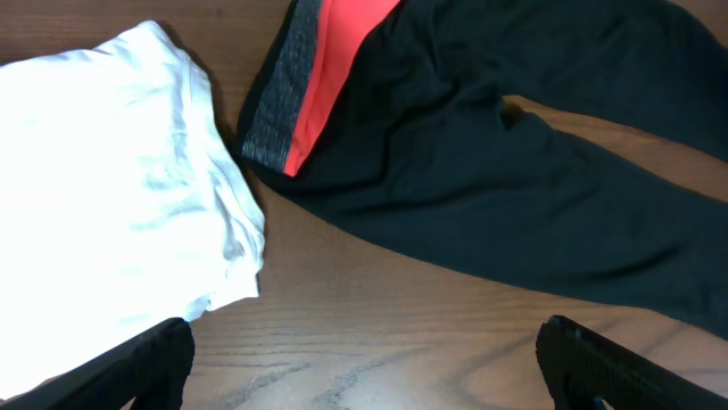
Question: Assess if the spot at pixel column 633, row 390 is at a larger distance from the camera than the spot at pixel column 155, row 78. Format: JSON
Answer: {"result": false}

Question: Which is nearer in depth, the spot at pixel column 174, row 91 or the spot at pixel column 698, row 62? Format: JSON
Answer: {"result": "spot at pixel column 174, row 91"}

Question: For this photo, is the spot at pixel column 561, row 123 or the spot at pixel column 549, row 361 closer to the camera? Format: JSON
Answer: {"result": "spot at pixel column 549, row 361"}

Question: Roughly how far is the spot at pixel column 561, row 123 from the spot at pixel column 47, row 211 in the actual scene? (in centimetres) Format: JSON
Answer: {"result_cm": 44.5}

